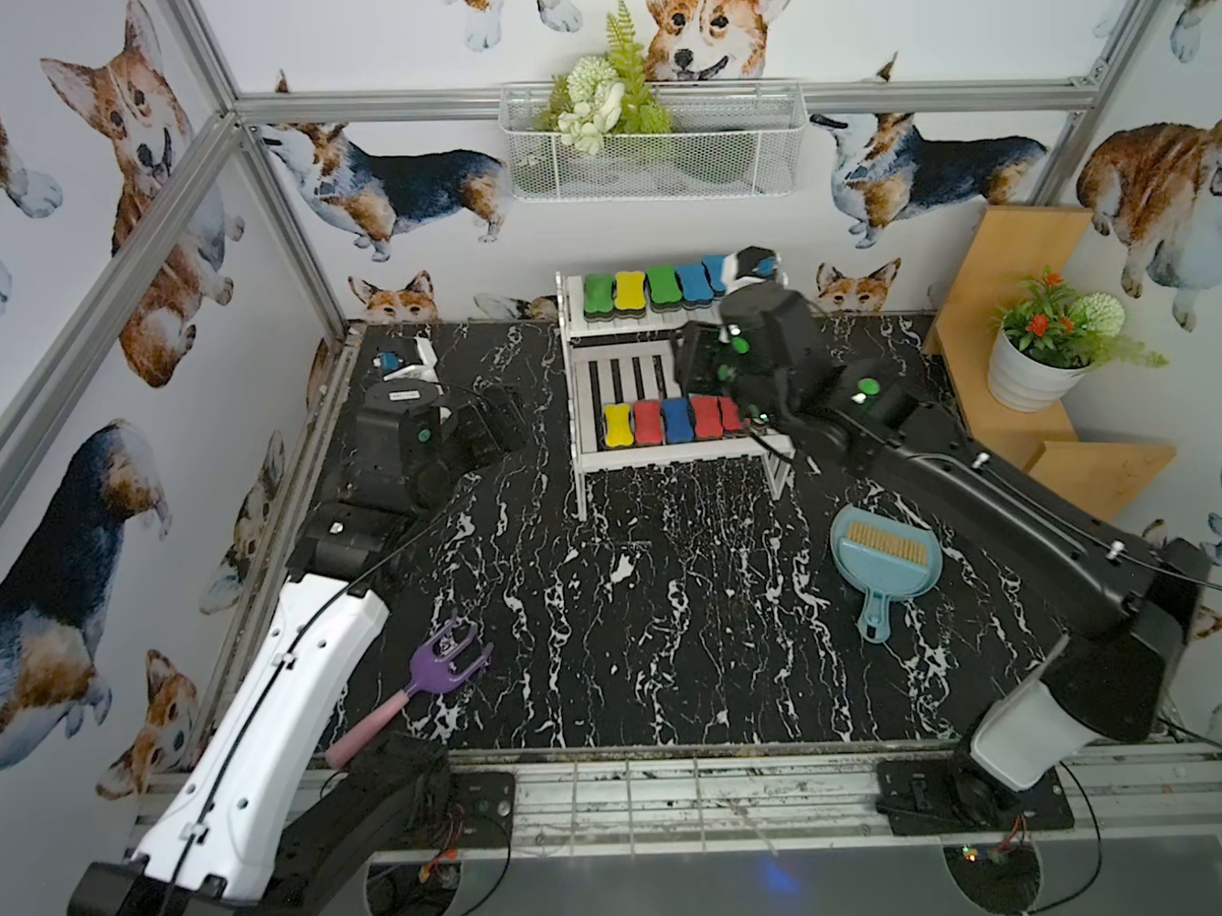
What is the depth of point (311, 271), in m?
1.14
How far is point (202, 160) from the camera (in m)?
0.85
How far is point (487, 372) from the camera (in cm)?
117.4
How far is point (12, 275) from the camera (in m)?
0.60
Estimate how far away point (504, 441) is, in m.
0.67
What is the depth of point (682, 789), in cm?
76.9
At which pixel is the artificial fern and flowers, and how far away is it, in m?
(598, 100), 0.805 m
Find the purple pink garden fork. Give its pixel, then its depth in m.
(433, 670), 0.852 m
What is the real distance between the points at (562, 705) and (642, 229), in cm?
72.0
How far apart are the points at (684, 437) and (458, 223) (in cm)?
52.8
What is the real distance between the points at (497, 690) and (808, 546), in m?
0.45
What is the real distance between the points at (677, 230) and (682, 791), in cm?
80.0
